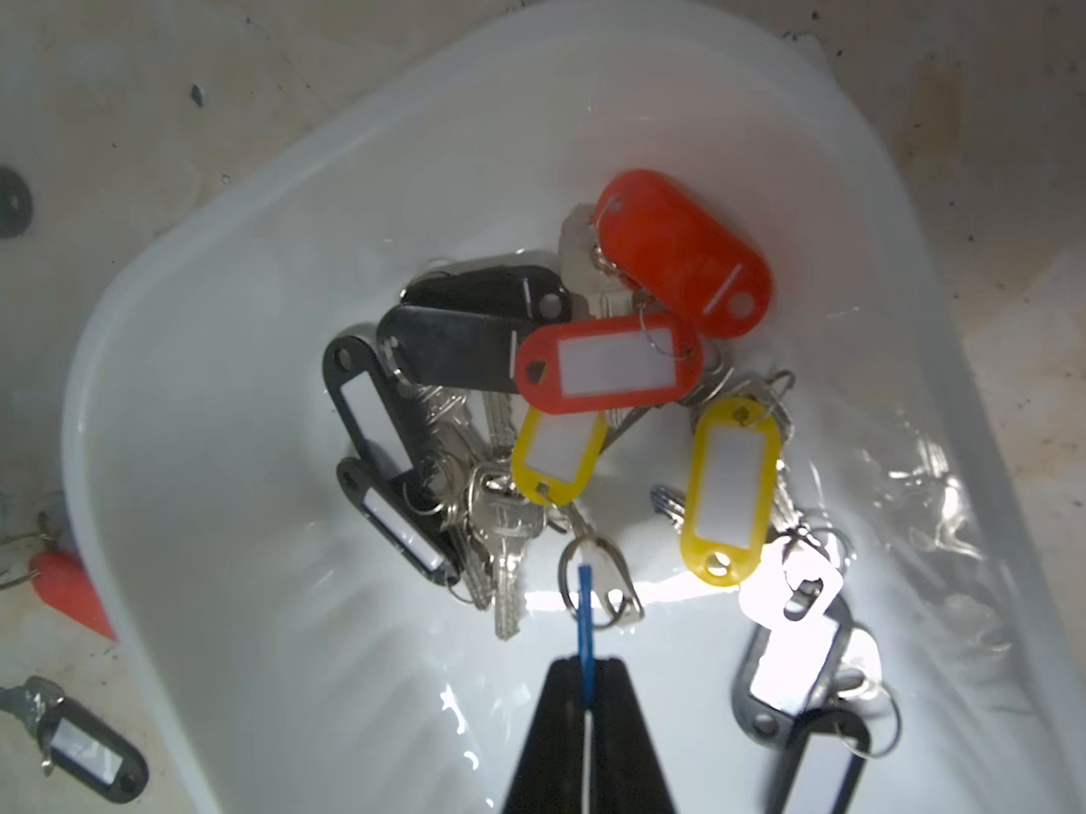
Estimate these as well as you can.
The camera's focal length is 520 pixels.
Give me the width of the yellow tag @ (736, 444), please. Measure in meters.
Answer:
0.020 m
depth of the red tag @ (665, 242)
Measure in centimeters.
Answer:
11.9 cm
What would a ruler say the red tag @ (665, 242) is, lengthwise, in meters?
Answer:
0.046 m
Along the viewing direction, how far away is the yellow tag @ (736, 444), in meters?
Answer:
0.132 m
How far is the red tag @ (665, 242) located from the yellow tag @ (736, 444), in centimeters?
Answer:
5.1 cm
